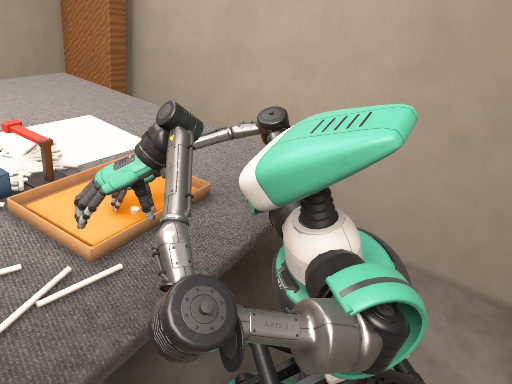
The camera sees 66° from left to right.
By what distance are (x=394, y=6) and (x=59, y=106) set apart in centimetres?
184.0

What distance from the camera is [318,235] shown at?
2.397 feet

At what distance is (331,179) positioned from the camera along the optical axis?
0.59 metres

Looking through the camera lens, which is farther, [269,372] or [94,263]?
[94,263]

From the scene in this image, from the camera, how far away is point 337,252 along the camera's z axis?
70.5 centimetres

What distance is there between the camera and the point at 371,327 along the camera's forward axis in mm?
572

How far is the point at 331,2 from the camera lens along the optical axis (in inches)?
87.44

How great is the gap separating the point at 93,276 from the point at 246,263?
1368 mm

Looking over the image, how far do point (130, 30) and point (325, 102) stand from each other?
5.431 ft

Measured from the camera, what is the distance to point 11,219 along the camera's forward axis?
1.19 m

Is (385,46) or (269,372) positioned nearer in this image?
(269,372)

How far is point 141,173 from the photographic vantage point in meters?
0.67

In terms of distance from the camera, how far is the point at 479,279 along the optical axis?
2336 mm

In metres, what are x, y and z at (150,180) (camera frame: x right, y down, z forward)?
(-0.327, -0.036, 1.227)

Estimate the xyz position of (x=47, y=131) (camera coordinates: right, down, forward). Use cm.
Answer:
(-94.1, -27.3, 178.5)

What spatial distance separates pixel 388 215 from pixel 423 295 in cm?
51.1

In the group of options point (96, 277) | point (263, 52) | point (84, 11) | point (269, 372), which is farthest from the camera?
point (84, 11)

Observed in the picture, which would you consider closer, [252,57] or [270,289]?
[270,289]

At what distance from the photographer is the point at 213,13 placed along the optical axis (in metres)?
2.62

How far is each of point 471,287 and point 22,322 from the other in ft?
7.77

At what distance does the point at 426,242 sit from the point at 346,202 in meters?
0.54

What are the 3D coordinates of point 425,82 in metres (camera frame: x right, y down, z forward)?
(0.909, -0.587, 2.120)

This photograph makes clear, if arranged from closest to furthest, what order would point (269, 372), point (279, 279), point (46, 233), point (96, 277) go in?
1. point (279, 279)
2. point (269, 372)
3. point (96, 277)
4. point (46, 233)
